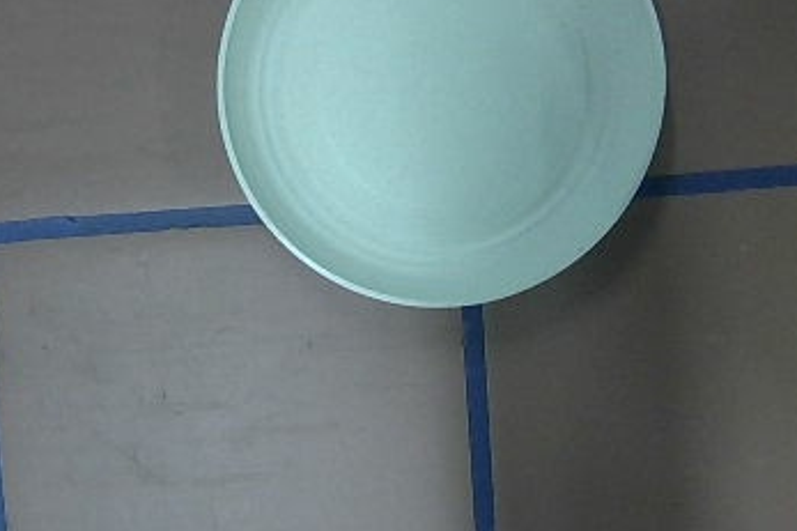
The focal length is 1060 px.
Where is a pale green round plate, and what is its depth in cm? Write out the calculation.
Location: (442, 47)
Edges: (219, 81), (664, 81)
Size in pixels = 664 - 219 = 445 px
Real size ≈ 19.8 cm
Depth = focal length × real size / size in pixels = 1060 × 19.8 / 445 = 47.2 cm
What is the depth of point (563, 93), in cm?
49.3
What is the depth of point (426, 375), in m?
0.51
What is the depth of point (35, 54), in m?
0.51
